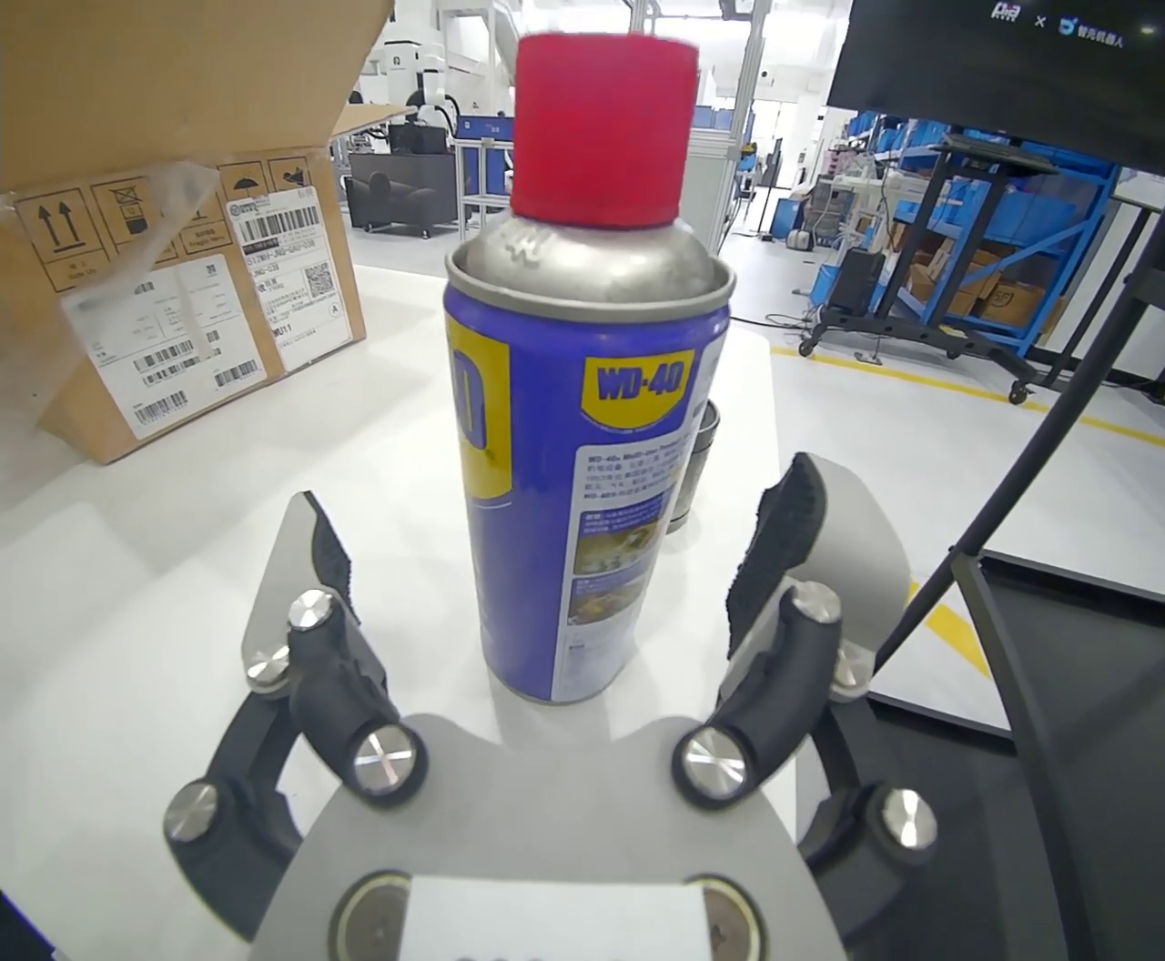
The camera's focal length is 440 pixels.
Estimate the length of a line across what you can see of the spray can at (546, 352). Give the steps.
Real span ≈ 5.7 cm
Endpoints: (445, 323), (706, 400)
Span in the image = √((706 - 445)² + (400 - 323)²) = 272 px
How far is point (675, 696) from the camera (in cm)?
17.7
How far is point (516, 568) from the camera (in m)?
0.119
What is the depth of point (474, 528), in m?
0.124
